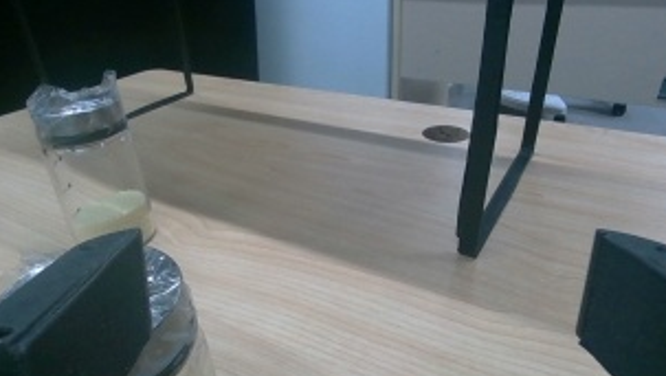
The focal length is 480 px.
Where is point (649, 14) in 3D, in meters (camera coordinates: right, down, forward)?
(0.826, -0.452, 1.293)

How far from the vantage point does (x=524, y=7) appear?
144.9 cm

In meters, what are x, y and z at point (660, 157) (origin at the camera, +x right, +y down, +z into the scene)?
(0.327, -0.030, 0.487)

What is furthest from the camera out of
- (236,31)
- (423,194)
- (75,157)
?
(236,31)

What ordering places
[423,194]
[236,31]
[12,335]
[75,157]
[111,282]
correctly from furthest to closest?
[236,31] > [423,194] > [75,157] > [111,282] > [12,335]

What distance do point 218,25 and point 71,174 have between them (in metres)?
1.428

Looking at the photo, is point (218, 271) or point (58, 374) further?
point (218, 271)

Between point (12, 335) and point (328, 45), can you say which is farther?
point (328, 45)

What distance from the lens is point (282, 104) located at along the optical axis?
672 millimetres

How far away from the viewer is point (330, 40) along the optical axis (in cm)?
191.5

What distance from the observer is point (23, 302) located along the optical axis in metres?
0.062

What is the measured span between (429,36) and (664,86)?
72.0cm

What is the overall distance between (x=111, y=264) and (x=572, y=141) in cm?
54.1

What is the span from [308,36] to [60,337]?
200.1 cm

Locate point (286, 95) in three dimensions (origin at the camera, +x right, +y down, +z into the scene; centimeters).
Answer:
(-6.8, -13.4, 70.8)

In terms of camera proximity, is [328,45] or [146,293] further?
[328,45]

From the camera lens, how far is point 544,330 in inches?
10.93

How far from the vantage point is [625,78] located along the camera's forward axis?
1.384 metres

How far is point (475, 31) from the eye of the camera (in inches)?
62.87

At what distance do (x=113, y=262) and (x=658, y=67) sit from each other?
5.202 feet

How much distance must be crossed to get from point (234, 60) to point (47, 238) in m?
1.455

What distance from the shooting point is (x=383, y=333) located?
27.5 cm

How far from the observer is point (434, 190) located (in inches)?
16.98
